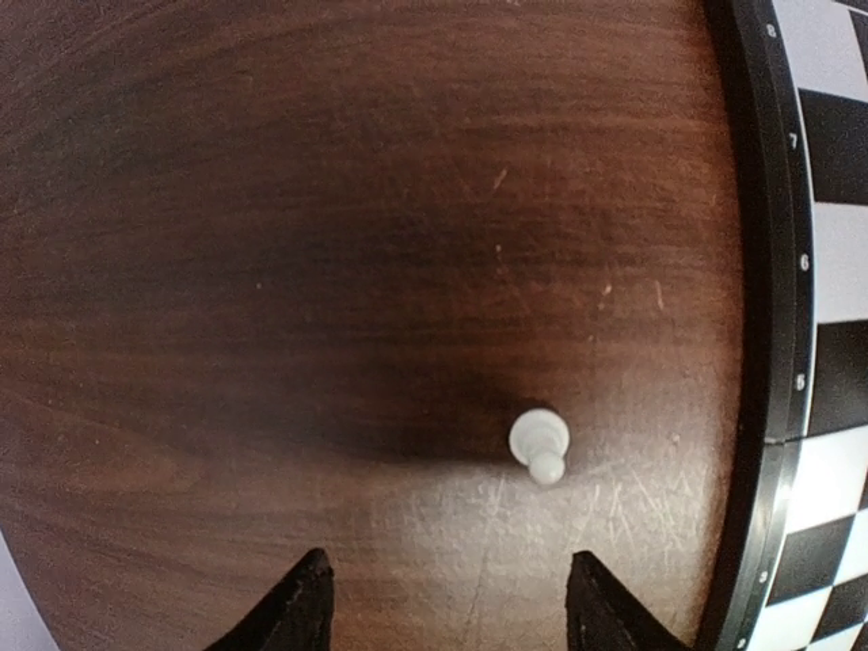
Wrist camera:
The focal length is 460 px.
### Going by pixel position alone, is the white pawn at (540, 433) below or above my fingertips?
Above.

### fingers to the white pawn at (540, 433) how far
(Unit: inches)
Approximately 1.7 in.

